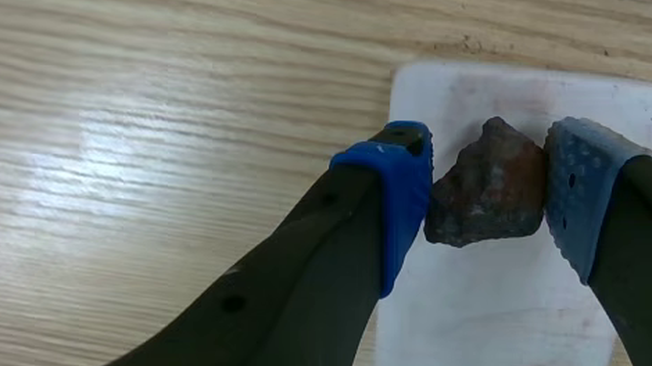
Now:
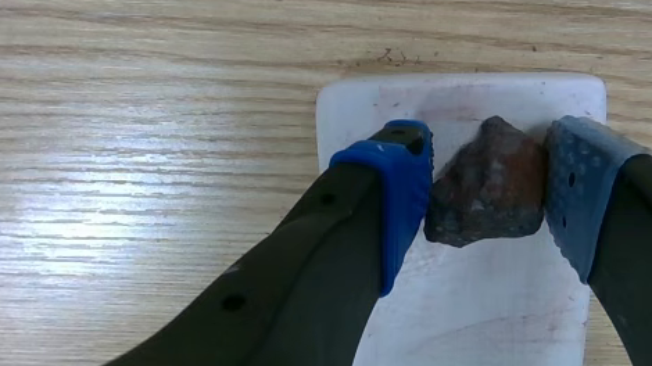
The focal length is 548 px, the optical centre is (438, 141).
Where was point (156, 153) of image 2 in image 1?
[224, 109]
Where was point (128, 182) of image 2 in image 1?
[193, 134]
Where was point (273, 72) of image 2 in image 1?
[353, 45]
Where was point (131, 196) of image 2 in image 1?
[194, 148]
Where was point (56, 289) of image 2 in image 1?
[105, 230]
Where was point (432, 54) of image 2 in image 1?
[508, 47]
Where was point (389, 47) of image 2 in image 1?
[467, 35]
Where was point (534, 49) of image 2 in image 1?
[606, 53]
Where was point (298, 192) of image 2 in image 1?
hidden
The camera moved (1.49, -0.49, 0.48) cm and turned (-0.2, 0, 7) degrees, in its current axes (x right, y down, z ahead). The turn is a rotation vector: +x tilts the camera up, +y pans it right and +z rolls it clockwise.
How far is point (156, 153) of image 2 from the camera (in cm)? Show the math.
In image 1: (224, 109)
Lens distortion: small
Without the rotation = (224, 109) rotated by (0.2, 0, -7) degrees = (222, 133)
Disparity in x = 222 - 156 = 66 px
Pixels from centre = 222 - 438 = -216 px
Depth = (focal length * move right - pixels from centre * move ahead) / disparity = (548 * 1.49 - (-216) * 0.48) / 66 = (816.52 - (-103.68)) / 66 = 920.2 / 66 = 13.9 cm
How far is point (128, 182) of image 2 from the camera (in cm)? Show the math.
In image 1: (193, 134)
Lens distortion: small
Without the rotation = (193, 134) rotated by (0.2, 0, -7) degrees = (194, 162)
Disparity in x = 194 - 128 = 66 px
Pixels from centre = 194 - 438 = -244 px
Depth = (focal length * move right - pixels from centre * move ahead) / disparity = (548 * 1.49 - (-244) * 0.48) / 66 = (816.52 - (-117.12)) / 66 = 933.64 / 66 = 14.1 cm
